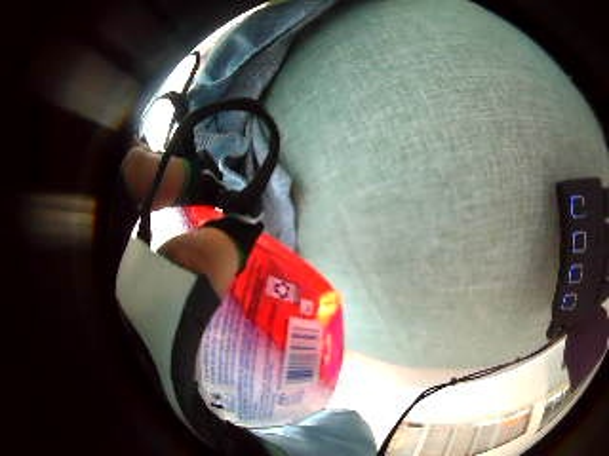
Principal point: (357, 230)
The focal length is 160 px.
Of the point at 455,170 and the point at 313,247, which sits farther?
the point at 313,247

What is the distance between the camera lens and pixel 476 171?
0.211ft

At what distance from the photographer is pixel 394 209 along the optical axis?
9.9 cm

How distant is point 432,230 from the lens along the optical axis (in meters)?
0.091

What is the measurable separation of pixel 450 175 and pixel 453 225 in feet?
0.097

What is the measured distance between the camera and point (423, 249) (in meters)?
0.099

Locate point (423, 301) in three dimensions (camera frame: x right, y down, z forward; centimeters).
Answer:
(5.6, 6.0, 11.4)

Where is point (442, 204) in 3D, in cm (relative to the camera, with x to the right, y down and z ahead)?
(5.0, -1.5, 8.2)

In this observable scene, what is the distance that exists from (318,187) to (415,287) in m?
0.113

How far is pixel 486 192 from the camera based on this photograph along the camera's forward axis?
65 millimetres

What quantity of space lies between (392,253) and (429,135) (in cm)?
8.3

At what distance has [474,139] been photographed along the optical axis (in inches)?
2.27

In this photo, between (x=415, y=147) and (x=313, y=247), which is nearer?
(x=415, y=147)

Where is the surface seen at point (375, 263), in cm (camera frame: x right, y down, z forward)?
(1.5, 2.7, 12.4)

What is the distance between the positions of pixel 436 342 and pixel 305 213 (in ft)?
0.637

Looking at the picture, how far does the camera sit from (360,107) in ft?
0.264

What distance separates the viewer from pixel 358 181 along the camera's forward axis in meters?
0.103

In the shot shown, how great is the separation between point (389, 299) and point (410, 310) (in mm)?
23

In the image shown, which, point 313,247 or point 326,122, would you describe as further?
point 313,247

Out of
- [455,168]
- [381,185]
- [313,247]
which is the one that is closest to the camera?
[455,168]

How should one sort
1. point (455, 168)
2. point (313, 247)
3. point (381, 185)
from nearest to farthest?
point (455, 168), point (381, 185), point (313, 247)

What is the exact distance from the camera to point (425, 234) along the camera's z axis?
0.094 metres

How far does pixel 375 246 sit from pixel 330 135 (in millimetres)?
89
